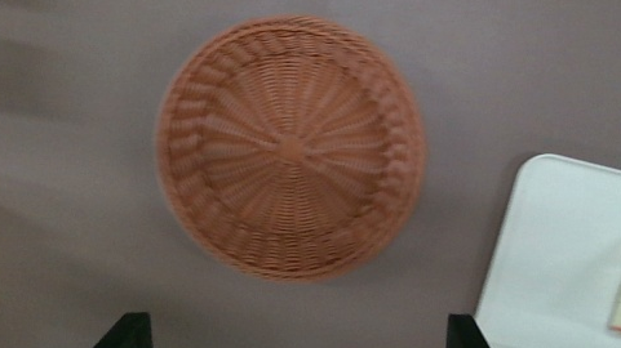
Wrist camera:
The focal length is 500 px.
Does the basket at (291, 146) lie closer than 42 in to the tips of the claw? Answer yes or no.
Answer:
Yes.
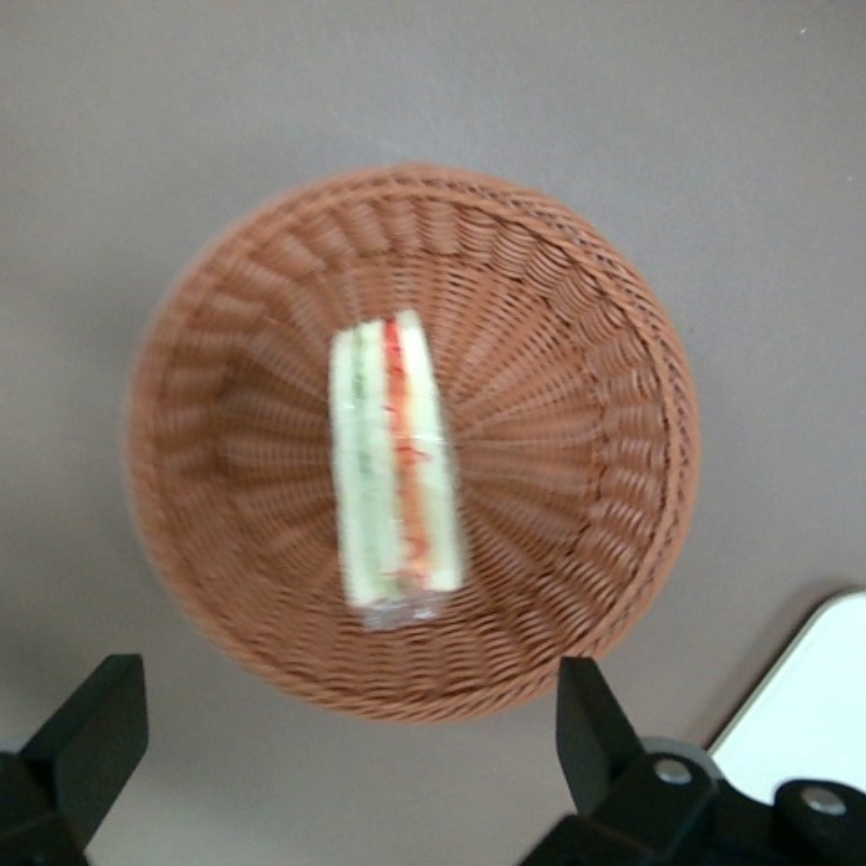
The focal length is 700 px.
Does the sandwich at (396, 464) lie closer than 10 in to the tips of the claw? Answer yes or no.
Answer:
Yes.
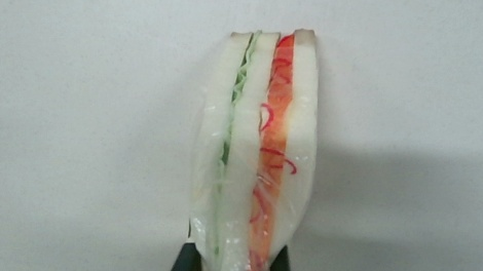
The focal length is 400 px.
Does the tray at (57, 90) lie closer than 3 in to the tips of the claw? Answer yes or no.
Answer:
No.
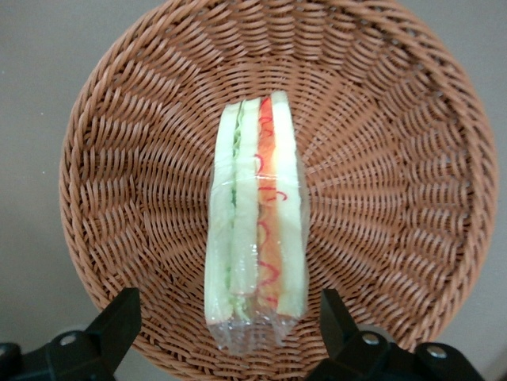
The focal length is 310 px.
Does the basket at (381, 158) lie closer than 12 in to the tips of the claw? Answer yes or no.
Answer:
Yes.
